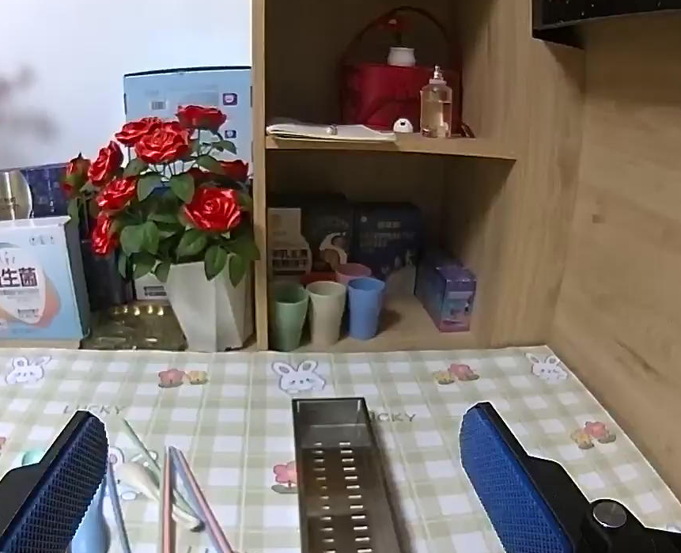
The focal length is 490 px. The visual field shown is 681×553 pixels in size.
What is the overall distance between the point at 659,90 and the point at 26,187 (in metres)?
1.124

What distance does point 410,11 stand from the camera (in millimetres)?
902

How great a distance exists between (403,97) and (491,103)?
0.168 meters

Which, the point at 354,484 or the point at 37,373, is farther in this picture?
the point at 37,373

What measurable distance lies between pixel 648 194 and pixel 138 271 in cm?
78.6

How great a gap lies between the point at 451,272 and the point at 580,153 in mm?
350

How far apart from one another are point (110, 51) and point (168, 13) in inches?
6.15

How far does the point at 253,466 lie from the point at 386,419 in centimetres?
20.0

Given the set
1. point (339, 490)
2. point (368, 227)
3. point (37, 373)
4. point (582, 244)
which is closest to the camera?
point (339, 490)

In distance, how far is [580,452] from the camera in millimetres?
588

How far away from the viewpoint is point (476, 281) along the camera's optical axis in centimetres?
93.6

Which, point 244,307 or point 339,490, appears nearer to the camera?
point 339,490

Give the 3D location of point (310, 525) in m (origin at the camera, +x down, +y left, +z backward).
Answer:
(0.263, 0.026, -0.470)

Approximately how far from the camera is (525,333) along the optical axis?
0.874m

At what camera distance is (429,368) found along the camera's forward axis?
0.794 meters

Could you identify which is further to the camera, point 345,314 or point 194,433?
point 345,314

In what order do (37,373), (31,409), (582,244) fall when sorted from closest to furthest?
(31,409)
(37,373)
(582,244)

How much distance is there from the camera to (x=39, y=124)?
95.0cm

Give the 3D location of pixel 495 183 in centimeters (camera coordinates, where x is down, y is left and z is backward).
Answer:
(-16.5, -28.2, -84.2)

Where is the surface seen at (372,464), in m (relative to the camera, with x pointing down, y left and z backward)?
(0.221, -0.041, -0.548)

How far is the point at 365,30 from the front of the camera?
0.892 metres

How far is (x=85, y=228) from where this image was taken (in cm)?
85.6

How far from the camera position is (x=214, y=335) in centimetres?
81.6
